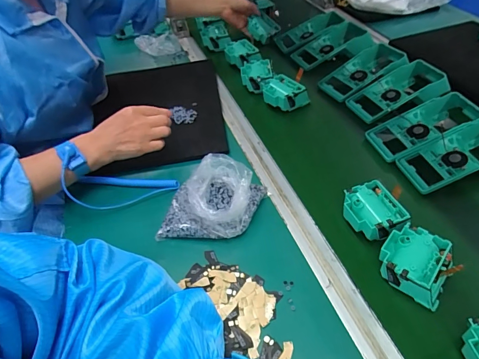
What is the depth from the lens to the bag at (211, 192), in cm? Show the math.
Edges: (156, 238), (265, 189)
Real size across the view: about 17.3 cm
Apparent size = sqrt((265 - 156)^2 + (238 - 189)^2) = 120 px
Focal length: about 340 px
Depth = focal length * real size / apparent size = 340 * 17.3 / 120 = 49.0 cm
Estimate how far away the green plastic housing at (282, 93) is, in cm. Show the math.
Edges: (261, 92), (307, 92)
Real size across the view: about 9.3 cm
Apparent size = 307 - 261 = 46 px
Depth = focal length * real size / apparent size = 340 * 9.3 / 46 = 68.7 cm
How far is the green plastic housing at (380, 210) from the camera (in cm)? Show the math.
Edges: (344, 190), (385, 238)
Real size across the view: about 8.6 cm
Apparent size = sqrt((385 - 344)^2 + (238 - 190)^2) = 63 px
Depth = focal length * real size / apparent size = 340 * 8.6 / 63 = 46.4 cm
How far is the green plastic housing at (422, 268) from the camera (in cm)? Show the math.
Edges: (387, 237), (455, 272)
Real size across the view: about 9.3 cm
Apparent size = sqrt((455 - 387)^2 + (272 - 237)^2) = 76 px
Depth = focal length * real size / apparent size = 340 * 9.3 / 76 = 41.6 cm
